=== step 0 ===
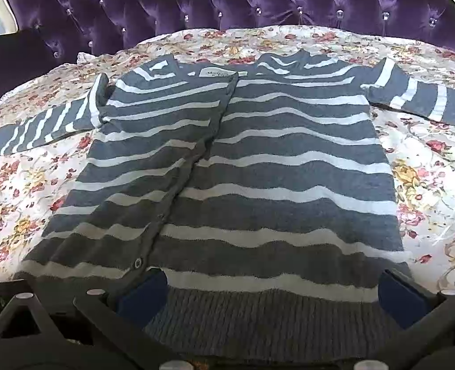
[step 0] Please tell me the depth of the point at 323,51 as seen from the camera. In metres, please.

0.54 m

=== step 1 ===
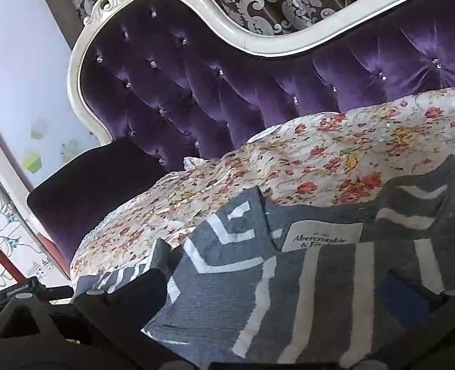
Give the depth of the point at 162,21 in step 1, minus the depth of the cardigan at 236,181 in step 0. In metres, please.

0.47 m

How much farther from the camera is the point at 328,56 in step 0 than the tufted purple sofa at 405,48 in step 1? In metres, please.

0.12 m

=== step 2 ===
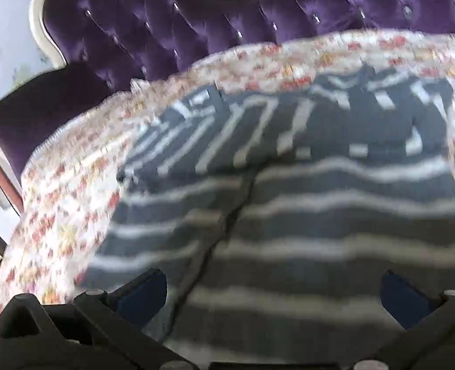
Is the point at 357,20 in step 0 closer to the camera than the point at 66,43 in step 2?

yes

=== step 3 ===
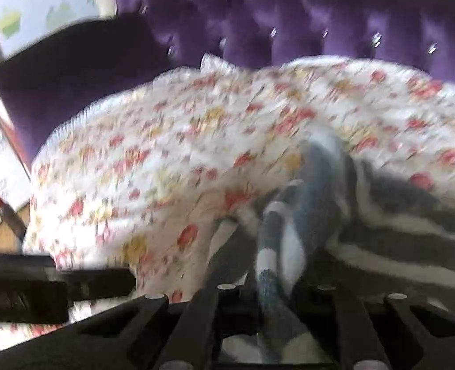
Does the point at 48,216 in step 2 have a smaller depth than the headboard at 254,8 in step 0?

yes

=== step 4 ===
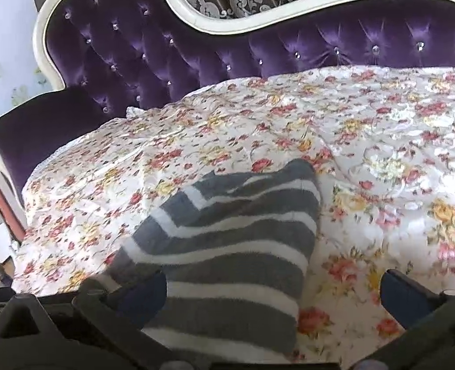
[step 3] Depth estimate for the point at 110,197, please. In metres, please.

0.36 m

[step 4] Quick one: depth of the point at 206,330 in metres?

0.18 m

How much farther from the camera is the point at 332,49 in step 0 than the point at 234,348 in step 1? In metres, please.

0.33 m

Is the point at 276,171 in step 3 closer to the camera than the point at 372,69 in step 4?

yes

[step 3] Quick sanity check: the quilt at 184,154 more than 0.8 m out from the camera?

no

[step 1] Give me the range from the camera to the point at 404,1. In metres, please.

0.38 m

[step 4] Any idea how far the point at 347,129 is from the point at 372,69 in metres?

0.28 m

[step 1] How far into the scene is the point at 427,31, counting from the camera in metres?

0.36 m

